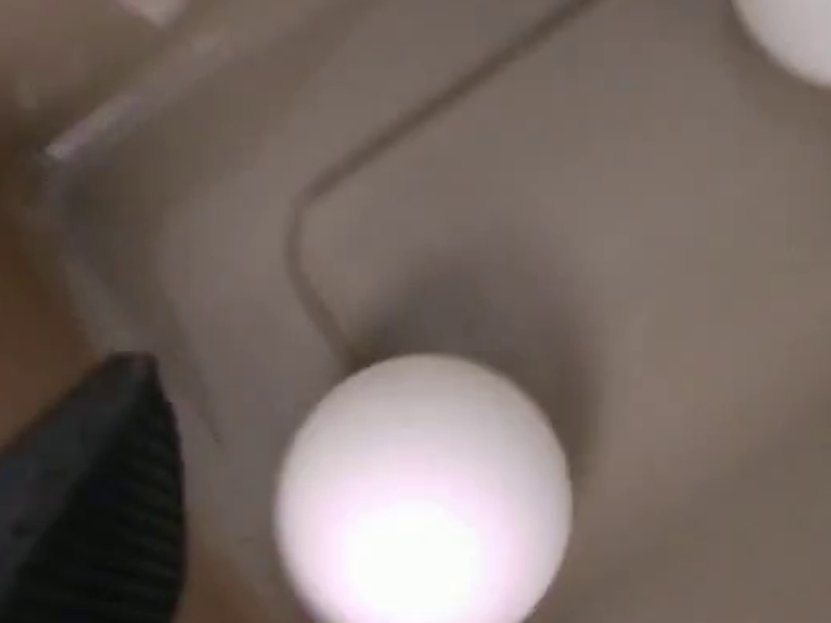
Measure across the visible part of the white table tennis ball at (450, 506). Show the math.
Real size ≈ 3.7 cm
Opposite edges: (277, 506), (570, 506)
Size in the image = 570 − 277 = 293 px
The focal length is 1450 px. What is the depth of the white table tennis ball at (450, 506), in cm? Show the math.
Distance = focal length × real size / size in the image = 1450 × 3.7 / 293 = 18.3 cm
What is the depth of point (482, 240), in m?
0.21
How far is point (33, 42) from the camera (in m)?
0.20
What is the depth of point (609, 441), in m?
0.20
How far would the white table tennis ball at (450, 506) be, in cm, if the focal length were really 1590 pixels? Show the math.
Distance = focal length × real size / size in the image = 1590 × 3.7 / 293 = 20.1 cm
